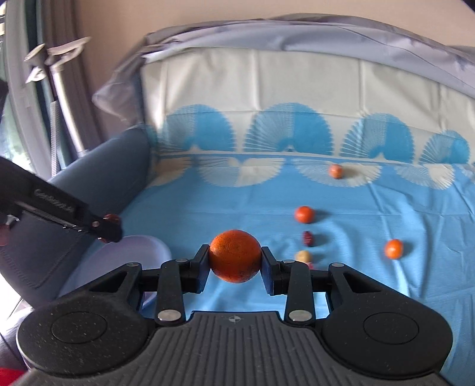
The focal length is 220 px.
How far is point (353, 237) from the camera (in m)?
0.372
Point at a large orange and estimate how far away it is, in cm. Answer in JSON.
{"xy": [234, 252], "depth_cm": 12.5}
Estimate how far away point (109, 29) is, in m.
0.681
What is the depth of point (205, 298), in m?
0.317
